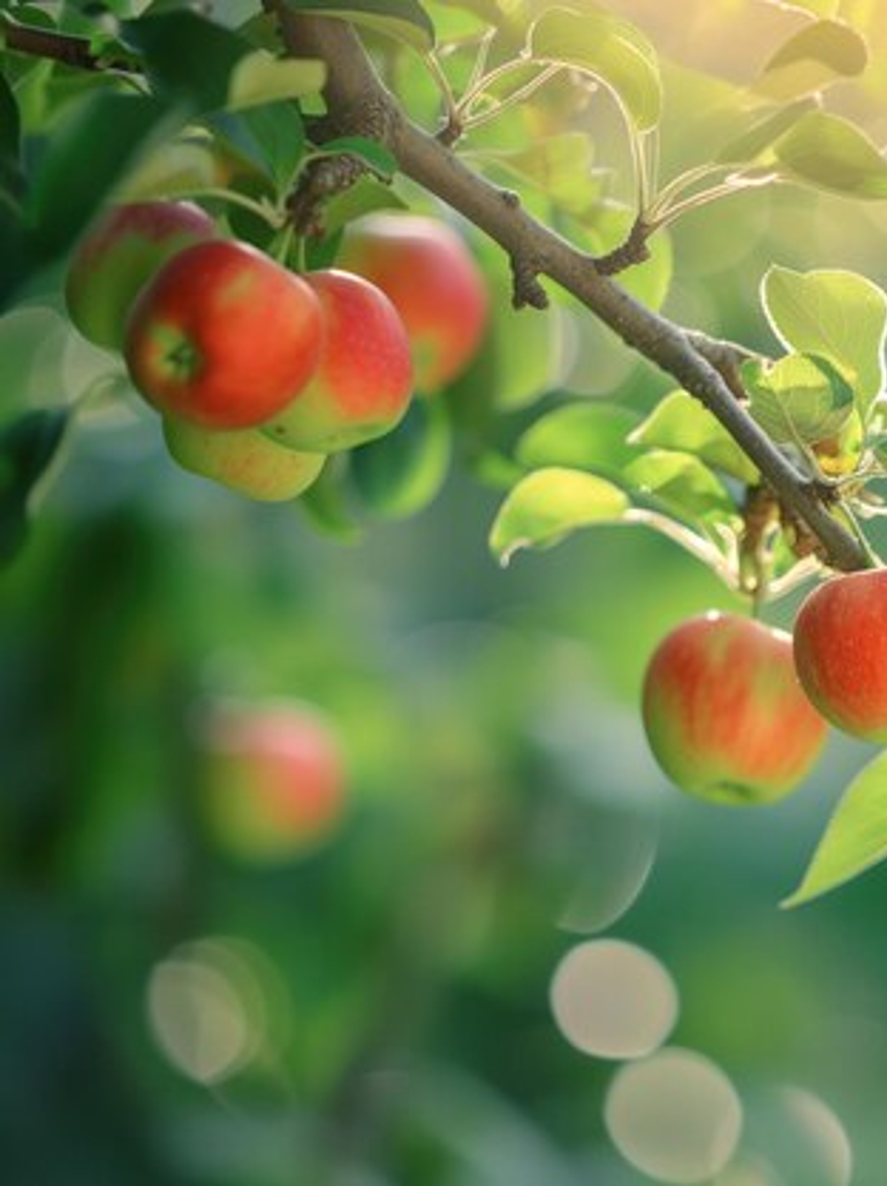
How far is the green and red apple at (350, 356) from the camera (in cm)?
235.7
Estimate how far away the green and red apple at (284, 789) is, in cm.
463.0
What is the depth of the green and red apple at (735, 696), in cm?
246.3
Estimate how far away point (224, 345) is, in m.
2.300
